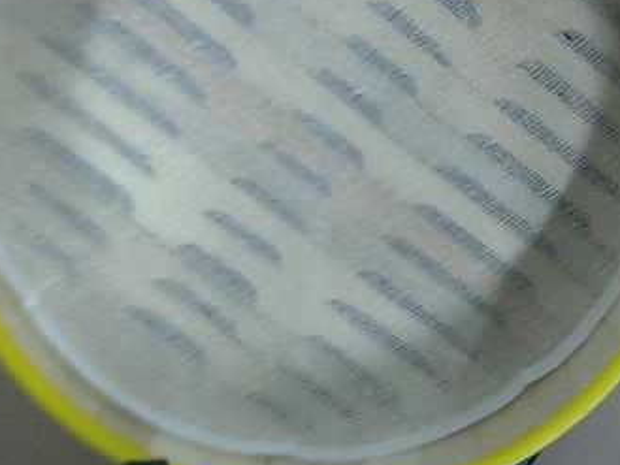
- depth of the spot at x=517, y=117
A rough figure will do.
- 0.27 m
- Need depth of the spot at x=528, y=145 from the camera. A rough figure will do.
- 0.27 m
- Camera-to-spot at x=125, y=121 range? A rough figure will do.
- 0.28 m
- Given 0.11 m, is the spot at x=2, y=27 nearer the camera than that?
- nope
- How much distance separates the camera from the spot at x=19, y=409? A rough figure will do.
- 0.33 m
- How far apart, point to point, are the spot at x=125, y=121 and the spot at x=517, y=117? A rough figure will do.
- 0.12 m
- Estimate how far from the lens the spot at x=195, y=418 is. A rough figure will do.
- 0.29 m
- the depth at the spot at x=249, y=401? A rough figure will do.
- 0.30 m
